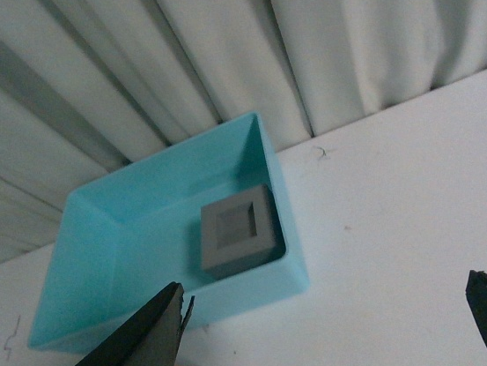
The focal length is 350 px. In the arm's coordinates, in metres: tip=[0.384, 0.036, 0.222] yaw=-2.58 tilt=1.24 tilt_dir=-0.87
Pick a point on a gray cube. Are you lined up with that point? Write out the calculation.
Gray cube: pixel (241, 230)
Where the gripper would land if lowered straight down: below the picture
Error right in the picture ~ -0.137 m
Error up in the picture ~ 0.190 m
Picture right, in the arm's axes = (cos(yaw), sin(yaw)) = (cos(-2.58), sin(-2.58)) = (-0.846, -0.533)
Picture up, in the arm's axes = (-sin(yaw), cos(yaw)) = (0.533, -0.846)
Move = error right * picture right + error up * picture up = -0.137 * (-0.846, -0.533) + 0.190 * (0.533, -0.846) = (0.217, -0.088) m
New position = tip + move = (0.384, 0.036) + (0.217, -0.088) = (0.601, -0.052) m
Distance to move = sqrt(0.217**2 + (-0.088)**2) = 0.234 m
Lined up (within 0.02 m)? 0.234 >= 0.02, so no
